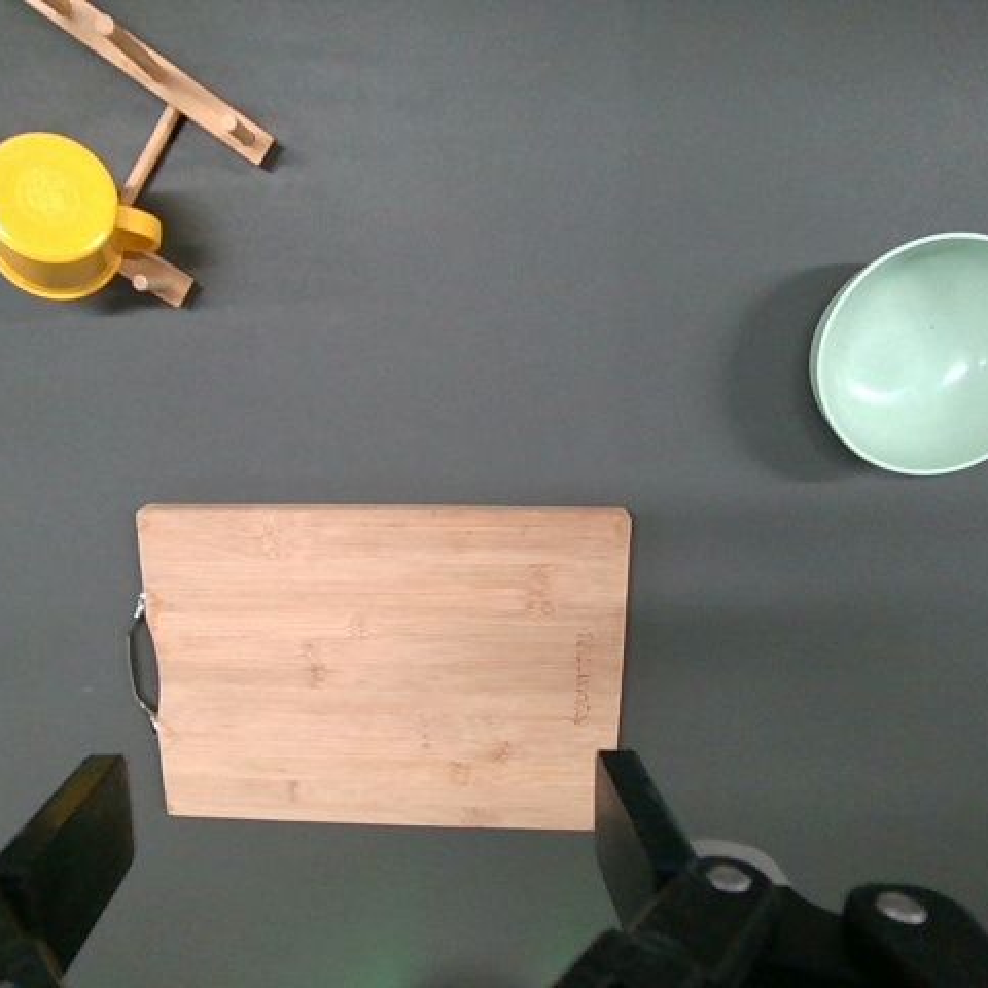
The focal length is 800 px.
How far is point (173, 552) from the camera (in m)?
0.544
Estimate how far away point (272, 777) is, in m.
0.583
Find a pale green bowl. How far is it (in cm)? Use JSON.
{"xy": [941, 340], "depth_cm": 48.0}
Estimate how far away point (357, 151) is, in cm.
48.8
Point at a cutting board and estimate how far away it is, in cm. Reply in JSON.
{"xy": [371, 663], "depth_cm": 55.4}
